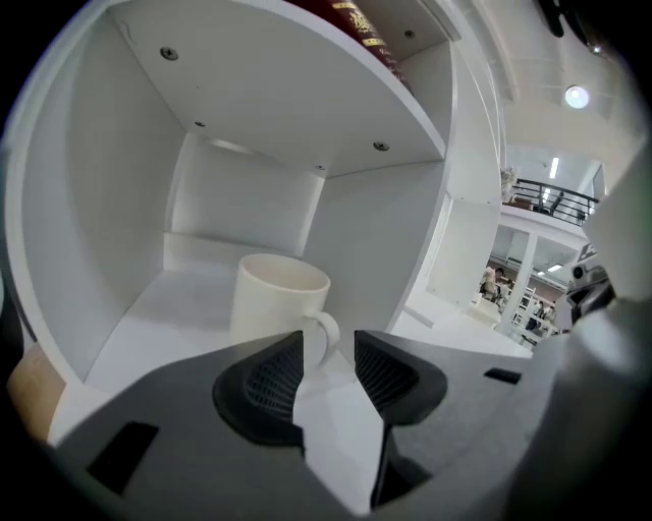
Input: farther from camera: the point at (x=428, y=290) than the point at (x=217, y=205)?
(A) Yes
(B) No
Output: A
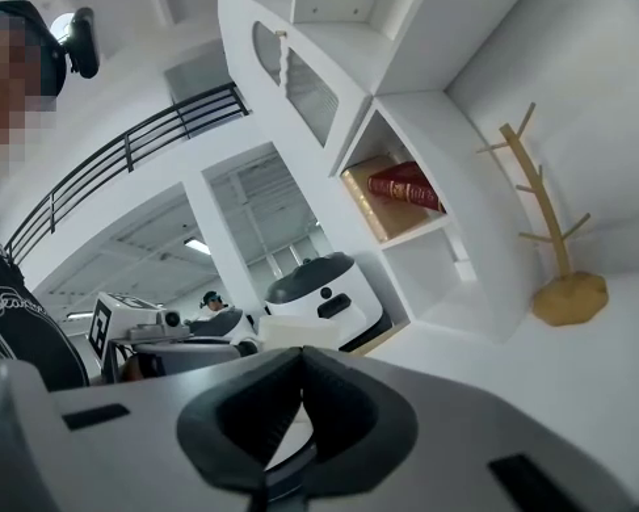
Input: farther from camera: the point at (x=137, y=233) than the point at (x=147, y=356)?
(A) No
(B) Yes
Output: B
